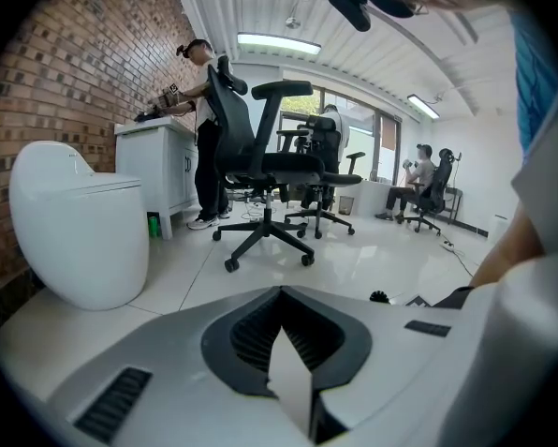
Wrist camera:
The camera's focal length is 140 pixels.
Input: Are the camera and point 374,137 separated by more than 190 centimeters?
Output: yes
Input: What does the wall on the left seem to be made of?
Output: Brick.
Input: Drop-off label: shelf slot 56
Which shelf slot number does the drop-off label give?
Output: 56
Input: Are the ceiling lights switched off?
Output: No, they're on.
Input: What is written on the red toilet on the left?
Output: The toilet is white, not red.
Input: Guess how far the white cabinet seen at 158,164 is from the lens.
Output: about 67.0 centimeters
